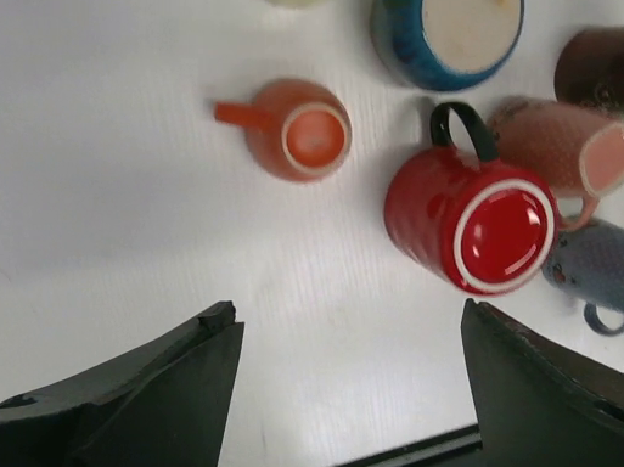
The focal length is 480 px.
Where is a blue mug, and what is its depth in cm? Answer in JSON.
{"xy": [447, 17], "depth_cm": 25.5}
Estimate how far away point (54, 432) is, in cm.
5.8
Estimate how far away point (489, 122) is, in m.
0.350
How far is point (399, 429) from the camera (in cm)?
41.8
